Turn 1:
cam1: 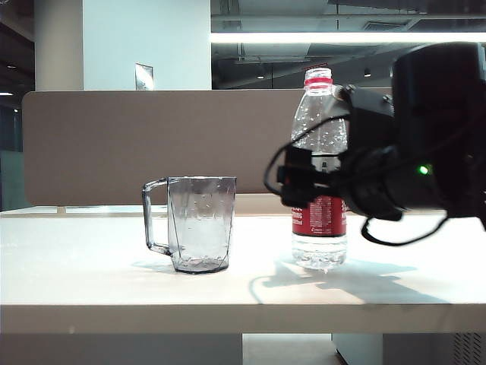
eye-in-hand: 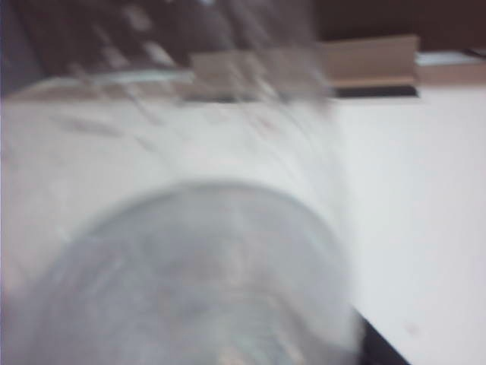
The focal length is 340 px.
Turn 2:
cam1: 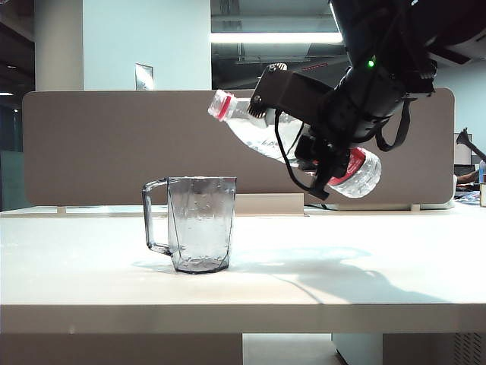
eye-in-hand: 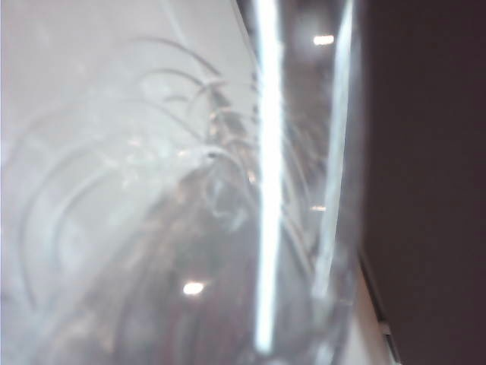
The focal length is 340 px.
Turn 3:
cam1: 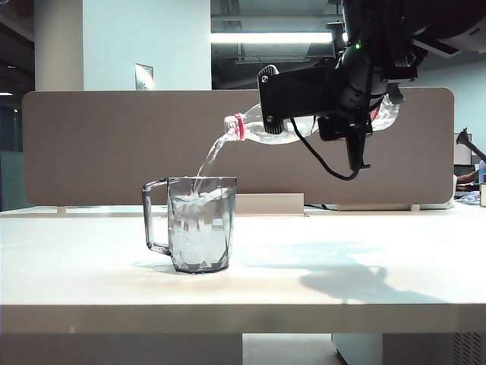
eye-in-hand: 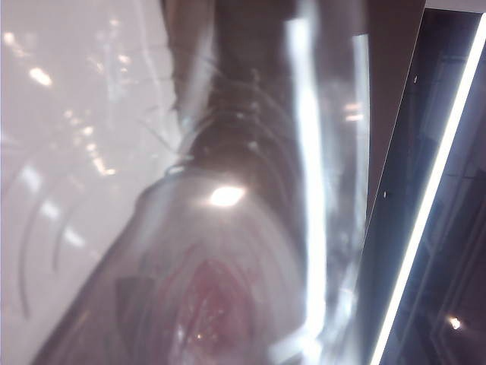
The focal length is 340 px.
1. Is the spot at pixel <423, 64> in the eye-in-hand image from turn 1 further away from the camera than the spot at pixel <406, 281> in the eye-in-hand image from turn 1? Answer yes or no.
Yes.
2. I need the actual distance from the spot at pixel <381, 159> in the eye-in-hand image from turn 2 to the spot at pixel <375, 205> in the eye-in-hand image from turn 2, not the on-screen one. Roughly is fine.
0.08 m.
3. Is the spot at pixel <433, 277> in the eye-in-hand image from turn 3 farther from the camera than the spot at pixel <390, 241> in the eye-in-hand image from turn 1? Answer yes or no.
Yes.
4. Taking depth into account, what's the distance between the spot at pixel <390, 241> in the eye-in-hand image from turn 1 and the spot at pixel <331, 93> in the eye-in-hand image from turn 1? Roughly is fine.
0.33 m.
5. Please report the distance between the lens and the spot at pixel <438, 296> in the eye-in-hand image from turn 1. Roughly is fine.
0.20 m.
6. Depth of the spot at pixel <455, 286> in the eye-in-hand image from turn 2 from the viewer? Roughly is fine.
0.57 m.
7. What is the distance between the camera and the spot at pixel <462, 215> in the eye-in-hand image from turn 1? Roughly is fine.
0.25 m.
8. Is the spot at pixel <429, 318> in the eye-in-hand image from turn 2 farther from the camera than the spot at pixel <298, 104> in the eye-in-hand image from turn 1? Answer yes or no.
Yes.
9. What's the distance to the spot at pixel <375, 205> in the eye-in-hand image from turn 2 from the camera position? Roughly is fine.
0.59 m.
